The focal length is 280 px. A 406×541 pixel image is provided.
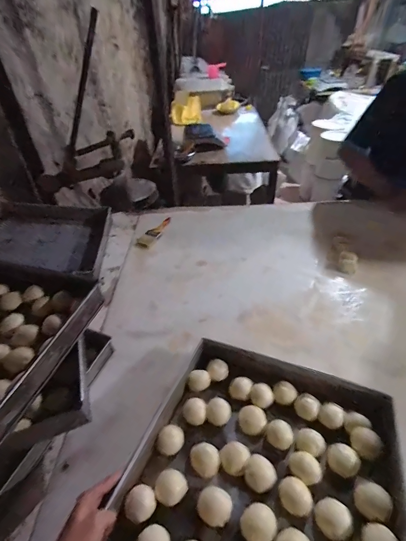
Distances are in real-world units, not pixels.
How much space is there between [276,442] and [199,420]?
15.2 cm

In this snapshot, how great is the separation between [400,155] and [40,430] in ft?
5.163

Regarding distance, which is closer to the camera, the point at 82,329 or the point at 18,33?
the point at 82,329

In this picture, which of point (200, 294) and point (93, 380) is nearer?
point (93, 380)

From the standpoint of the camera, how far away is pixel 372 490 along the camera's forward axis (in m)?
0.456

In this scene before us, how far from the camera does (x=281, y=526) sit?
1.424 ft

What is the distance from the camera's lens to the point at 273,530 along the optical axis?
0.414 m

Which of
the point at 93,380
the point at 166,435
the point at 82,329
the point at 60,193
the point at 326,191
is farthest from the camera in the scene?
the point at 326,191

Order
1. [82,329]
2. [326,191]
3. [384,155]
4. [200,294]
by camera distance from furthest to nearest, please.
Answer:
[326,191] → [384,155] → [200,294] → [82,329]

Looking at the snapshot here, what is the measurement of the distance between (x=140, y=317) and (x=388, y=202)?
1260 millimetres

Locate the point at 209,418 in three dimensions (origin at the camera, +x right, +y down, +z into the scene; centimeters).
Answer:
(1.4, 30.2, 56.7)

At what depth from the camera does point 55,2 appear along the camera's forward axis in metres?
1.497

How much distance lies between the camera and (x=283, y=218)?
3.637ft

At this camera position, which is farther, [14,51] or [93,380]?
[14,51]

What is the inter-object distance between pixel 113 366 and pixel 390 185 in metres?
1.393

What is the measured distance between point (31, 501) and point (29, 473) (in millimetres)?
48

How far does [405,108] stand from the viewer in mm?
1146

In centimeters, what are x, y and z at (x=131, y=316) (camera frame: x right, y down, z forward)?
(-20.7, 13.3, 80.6)

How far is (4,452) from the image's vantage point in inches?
18.10

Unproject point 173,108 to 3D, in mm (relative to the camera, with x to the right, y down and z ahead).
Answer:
(-255, -1417, 2438)

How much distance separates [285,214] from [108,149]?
3.034 ft

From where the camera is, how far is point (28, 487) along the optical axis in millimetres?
508

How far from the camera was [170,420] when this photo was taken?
0.565 meters
